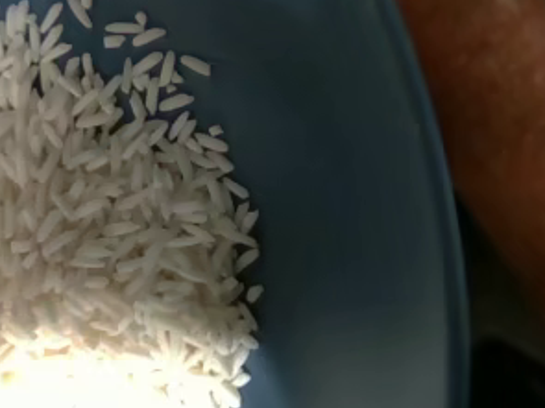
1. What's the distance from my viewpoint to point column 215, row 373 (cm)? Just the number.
11.1
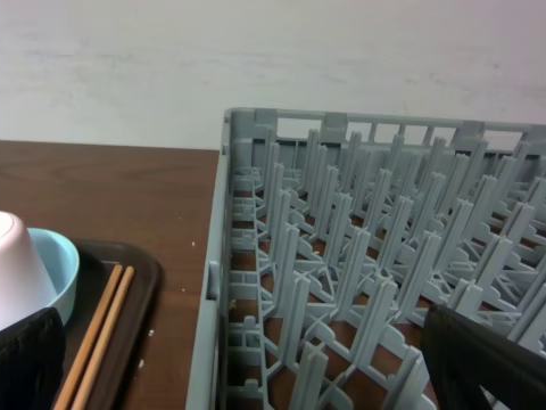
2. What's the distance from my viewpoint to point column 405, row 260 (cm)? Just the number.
38.2
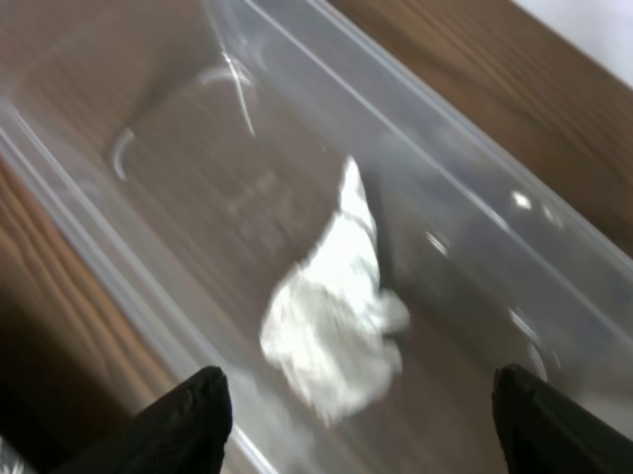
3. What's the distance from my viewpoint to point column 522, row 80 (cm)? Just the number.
27.4
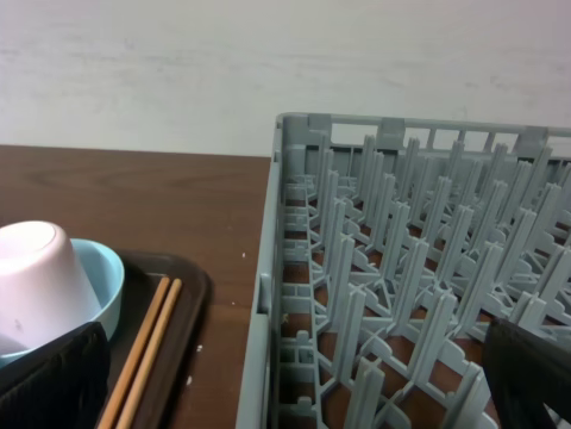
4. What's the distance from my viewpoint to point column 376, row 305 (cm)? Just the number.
32.1
